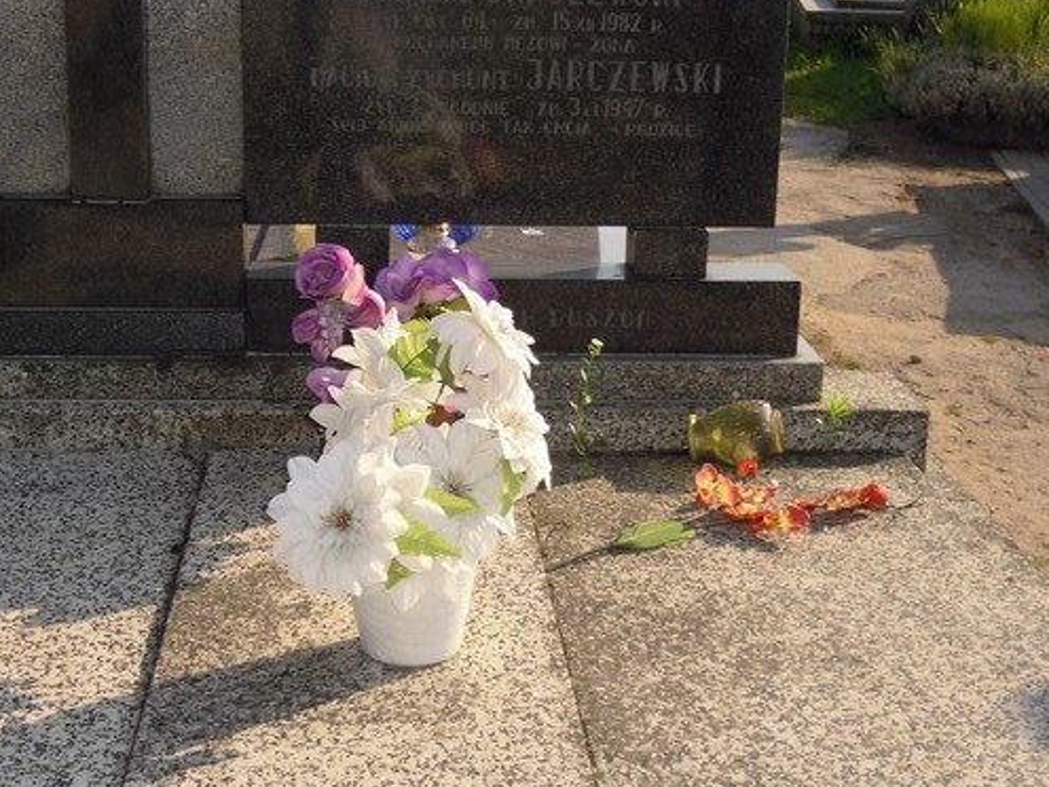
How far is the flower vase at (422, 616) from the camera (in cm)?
253.5
